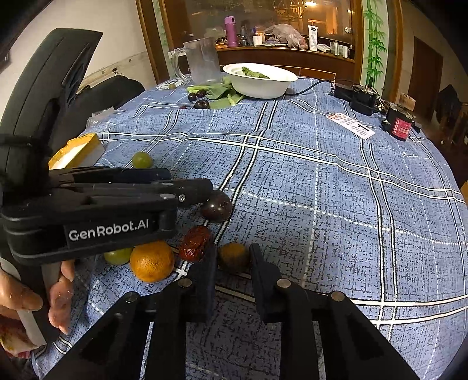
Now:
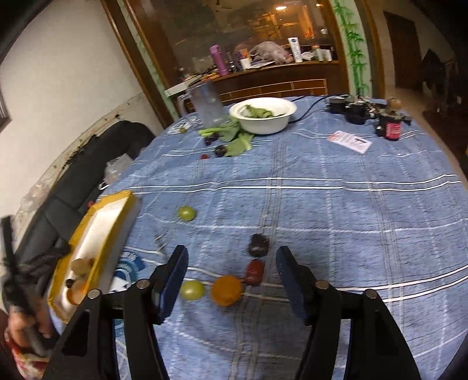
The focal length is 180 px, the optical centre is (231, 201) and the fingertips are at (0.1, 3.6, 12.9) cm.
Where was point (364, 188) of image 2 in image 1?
[362, 173]
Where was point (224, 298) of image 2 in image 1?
[143, 270]
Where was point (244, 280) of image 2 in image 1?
[179, 251]
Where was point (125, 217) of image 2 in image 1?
[81, 161]
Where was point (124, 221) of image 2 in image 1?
[79, 165]
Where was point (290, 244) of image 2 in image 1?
[255, 216]
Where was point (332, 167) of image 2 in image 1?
[327, 141]
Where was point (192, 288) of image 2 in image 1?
[117, 250]
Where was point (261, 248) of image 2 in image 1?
[218, 208]
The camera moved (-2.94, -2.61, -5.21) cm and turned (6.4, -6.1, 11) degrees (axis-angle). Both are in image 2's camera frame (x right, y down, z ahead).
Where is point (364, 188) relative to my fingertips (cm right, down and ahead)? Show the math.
In image 1: (362, 173)
Lens distortion: too large to triangulate
Estimated depth ~ 20.4 cm
Right of the camera ~ 18.9 cm
Down from the camera ~ -1.8 cm
Offset = (right, down, depth) - fingertips = (18.9, -1.8, 20.4) - (0.1, 3.6, 12.9) = (18.8, -5.4, 7.5) cm
Would the fingertips close on that exact spot? no
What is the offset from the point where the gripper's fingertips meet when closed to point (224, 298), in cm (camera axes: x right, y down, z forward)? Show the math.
In image 1: (143, 270)
Lens distortion: too large to triangulate
Estimated depth ~ 15.2 cm
Right of the camera ~ -0.7 cm
Down from the camera ~ 9.1 cm
Offset = (right, down, depth) - fingertips = (-0.7, 9.1, 15.2) - (0.1, 3.6, 12.9) = (-0.8, 5.5, 2.3) cm
Would the fingertips close on that exact spot? no
